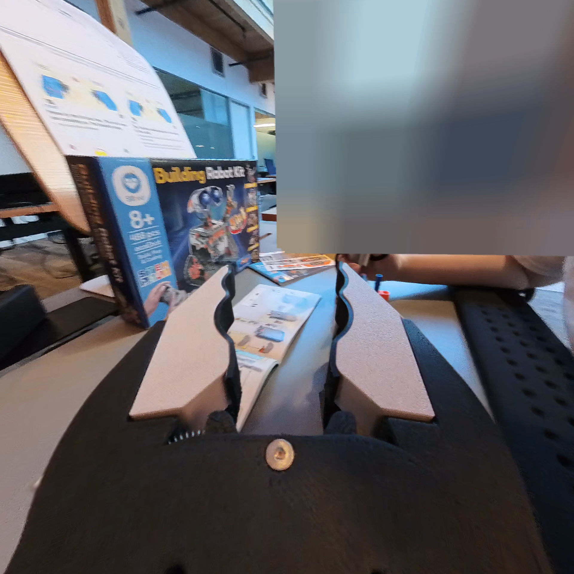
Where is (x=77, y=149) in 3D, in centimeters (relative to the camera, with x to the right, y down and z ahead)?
(-28.8, -19.0, 33.2)

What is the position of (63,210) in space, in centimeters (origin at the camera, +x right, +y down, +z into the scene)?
(-28.2, -9.6, 30.4)

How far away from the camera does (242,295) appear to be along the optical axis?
1.454 ft

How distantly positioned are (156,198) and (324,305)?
0.966ft

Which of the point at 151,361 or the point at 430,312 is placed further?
the point at 430,312

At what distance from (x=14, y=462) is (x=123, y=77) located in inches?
22.14

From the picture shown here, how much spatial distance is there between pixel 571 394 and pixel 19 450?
0.493 m

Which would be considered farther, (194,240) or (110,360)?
(194,240)

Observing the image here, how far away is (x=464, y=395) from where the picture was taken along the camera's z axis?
0.065 m

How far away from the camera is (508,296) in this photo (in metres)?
0.387

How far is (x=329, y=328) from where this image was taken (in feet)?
1.156

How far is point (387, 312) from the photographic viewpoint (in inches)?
3.73

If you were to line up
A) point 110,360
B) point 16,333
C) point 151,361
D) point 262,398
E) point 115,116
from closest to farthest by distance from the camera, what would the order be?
point 151,361 < point 262,398 < point 110,360 < point 16,333 < point 115,116

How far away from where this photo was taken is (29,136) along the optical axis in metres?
0.289

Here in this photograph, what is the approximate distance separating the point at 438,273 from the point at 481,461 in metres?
0.414

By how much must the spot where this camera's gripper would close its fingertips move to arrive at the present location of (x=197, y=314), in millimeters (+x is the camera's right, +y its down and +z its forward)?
(-35, 25, -58)

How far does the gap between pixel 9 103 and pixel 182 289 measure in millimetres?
287

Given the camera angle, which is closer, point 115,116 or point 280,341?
point 280,341

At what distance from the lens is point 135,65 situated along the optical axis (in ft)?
1.504

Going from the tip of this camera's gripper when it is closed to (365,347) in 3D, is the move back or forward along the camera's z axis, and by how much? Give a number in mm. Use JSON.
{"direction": "back", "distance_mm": 73}

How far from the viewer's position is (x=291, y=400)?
245 millimetres

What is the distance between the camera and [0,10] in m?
0.287

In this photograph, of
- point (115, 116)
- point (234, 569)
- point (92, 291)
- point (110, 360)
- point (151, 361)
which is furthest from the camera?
point (92, 291)

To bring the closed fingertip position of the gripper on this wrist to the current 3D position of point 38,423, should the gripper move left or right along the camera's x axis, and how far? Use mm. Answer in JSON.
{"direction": "left", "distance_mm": 232}

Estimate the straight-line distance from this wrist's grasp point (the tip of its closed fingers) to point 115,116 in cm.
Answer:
45.4

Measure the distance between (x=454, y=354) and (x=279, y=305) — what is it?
0.828 ft

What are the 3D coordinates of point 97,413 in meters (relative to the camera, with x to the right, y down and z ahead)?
(-0.048, 0.032, 0.062)
